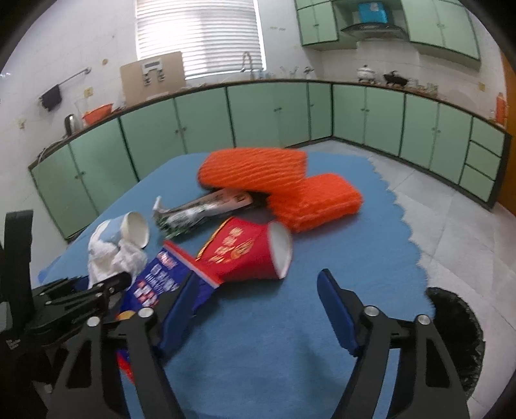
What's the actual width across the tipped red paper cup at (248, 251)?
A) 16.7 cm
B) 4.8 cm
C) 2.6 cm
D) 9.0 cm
D
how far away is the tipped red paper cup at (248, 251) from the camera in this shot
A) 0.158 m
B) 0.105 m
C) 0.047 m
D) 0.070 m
A
